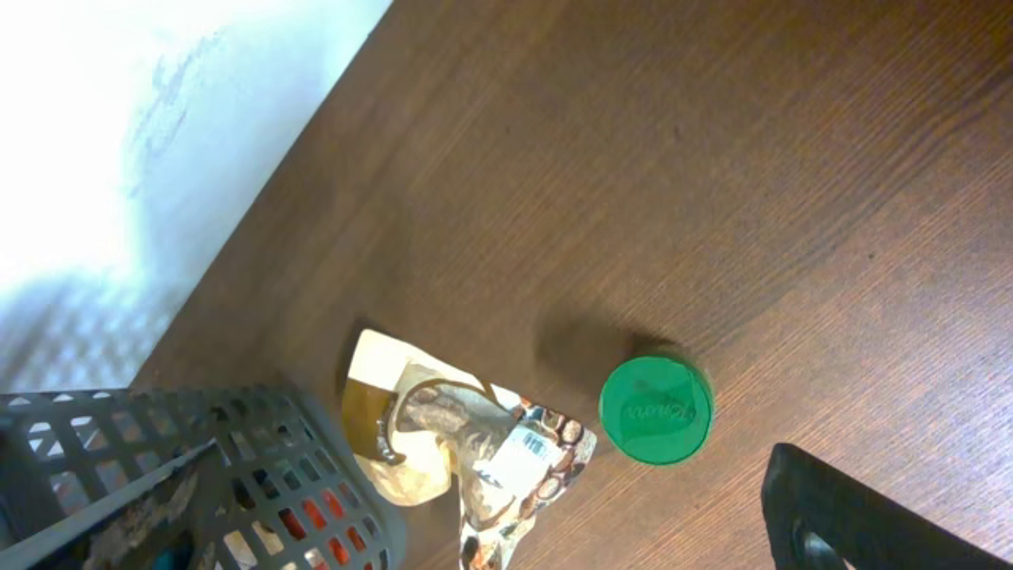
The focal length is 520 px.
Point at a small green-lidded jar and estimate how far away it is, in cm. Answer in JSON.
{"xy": [656, 410], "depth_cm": 30.6}
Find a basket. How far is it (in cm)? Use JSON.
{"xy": [238, 459], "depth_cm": 37.7}
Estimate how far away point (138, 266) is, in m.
0.50
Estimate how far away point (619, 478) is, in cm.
39.3
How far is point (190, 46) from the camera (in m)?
0.38
